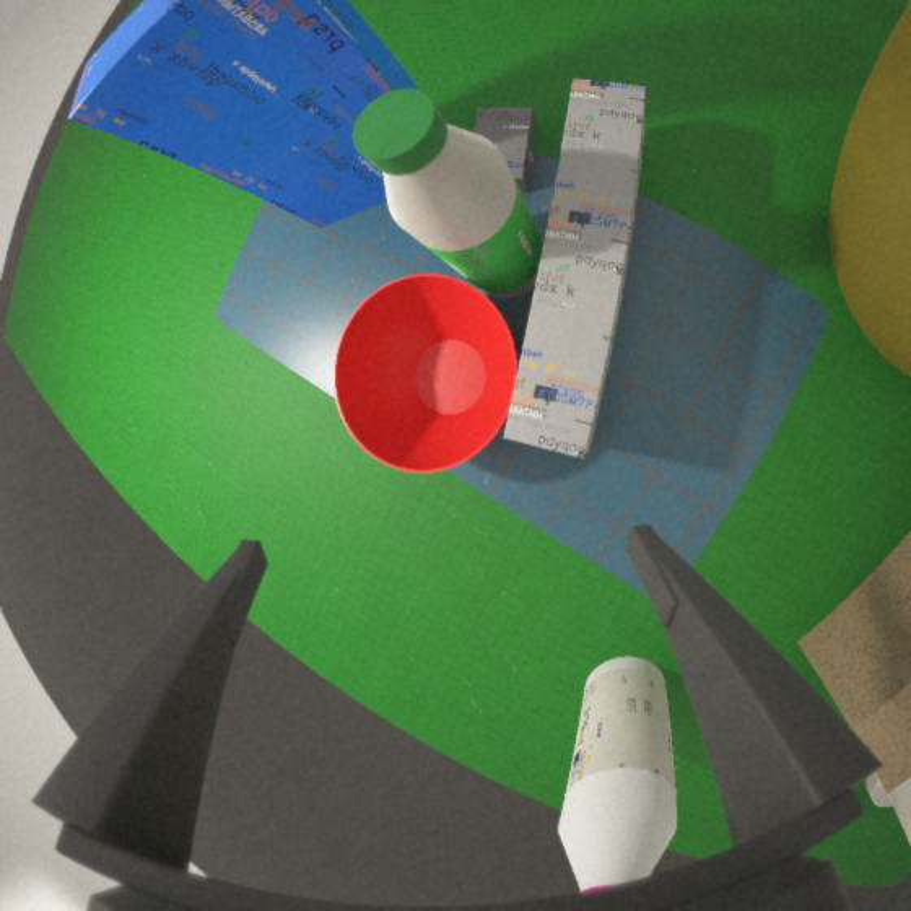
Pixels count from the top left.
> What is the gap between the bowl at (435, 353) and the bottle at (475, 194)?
4 millimeters
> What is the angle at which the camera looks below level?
70 deg
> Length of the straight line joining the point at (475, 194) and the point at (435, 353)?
146 millimeters
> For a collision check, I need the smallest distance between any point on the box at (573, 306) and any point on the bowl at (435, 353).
3 millimeters
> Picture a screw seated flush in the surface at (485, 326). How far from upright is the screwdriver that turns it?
55 deg
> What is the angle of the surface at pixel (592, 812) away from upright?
24 deg
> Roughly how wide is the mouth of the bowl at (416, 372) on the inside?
108 millimeters
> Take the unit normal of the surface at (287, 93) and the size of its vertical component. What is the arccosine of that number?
90 deg
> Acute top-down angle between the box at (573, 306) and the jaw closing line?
76 deg
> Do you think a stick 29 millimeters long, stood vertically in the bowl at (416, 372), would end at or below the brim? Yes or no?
yes
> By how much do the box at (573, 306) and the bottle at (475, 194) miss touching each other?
11 millimeters
